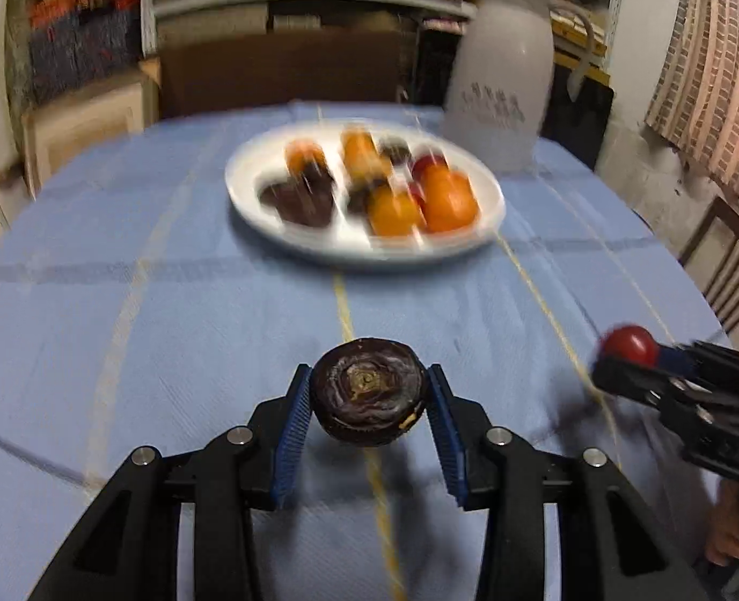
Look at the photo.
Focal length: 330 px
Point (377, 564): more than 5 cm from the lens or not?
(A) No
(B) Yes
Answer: (B)
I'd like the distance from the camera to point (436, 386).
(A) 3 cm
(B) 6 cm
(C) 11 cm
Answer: (C)
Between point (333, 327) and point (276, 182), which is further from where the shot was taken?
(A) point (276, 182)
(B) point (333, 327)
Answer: (A)
